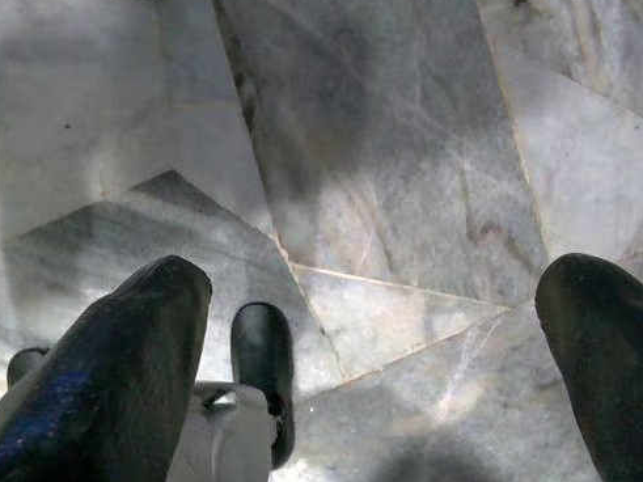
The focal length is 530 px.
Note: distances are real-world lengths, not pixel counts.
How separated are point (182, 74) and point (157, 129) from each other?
73 millimetres

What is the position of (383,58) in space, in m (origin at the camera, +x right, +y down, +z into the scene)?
(0.076, -0.224, 0.655)

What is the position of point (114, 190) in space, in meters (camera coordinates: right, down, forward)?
(-0.247, -0.060, 0.650)

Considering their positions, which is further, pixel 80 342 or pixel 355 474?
pixel 355 474

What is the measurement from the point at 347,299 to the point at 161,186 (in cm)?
26.1

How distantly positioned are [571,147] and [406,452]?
43.4 cm

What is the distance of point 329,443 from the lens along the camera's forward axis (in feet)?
2.093

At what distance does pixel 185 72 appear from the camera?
65.3 centimetres

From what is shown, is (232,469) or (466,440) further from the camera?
(466,440)

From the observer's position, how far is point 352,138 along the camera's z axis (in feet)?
2.140

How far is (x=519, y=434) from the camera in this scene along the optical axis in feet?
2.096

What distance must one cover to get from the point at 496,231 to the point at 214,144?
0.362 metres

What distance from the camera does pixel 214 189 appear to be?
0.648m

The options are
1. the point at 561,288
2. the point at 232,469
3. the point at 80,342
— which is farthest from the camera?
the point at 232,469

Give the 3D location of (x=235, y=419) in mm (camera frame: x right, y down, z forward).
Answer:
(-53, 111, 329)

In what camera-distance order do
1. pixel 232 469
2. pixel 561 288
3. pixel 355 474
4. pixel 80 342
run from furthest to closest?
pixel 355 474, pixel 232 469, pixel 561 288, pixel 80 342

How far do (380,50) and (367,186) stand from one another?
16.9 centimetres

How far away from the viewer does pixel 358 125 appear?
2.143 ft

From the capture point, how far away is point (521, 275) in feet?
2.130

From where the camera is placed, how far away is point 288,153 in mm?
650

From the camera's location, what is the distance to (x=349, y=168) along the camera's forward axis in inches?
25.60

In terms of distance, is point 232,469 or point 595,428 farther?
point 232,469

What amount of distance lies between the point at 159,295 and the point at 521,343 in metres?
0.636
